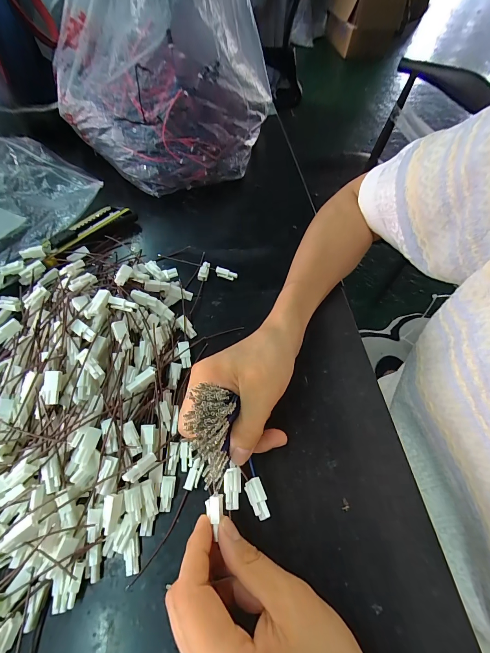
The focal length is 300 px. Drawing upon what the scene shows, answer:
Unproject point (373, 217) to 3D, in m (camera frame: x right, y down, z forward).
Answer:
(0.131, -0.111, 0.317)

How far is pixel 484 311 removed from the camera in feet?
0.742

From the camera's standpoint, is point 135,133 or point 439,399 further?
point 135,133

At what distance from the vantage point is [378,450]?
26.1cm

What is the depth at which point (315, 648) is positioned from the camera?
13.7 centimetres

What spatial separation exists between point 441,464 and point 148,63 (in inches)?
20.43

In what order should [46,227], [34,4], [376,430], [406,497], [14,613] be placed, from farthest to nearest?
[34,4]
[46,227]
[376,430]
[406,497]
[14,613]

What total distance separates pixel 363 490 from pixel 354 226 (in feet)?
0.836

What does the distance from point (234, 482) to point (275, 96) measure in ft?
4.846

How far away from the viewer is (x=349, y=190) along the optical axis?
0.349 m

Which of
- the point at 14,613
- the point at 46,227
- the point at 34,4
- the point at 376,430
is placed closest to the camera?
the point at 14,613

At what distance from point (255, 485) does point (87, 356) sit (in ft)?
0.527

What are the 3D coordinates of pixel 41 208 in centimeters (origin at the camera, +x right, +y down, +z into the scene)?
(-26.4, -15.1, 37.5)

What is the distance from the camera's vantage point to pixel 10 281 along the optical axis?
0.305 metres

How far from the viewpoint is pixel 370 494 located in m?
0.241

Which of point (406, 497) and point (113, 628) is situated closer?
point (113, 628)

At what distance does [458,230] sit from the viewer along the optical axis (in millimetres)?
256

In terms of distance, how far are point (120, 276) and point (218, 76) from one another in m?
0.306

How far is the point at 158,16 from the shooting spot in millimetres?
337

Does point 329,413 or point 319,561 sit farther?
point 329,413

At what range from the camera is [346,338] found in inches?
12.65

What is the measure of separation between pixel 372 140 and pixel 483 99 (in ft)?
4.822

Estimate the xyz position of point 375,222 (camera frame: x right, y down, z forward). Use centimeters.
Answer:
(13.4, -10.6, 31.7)
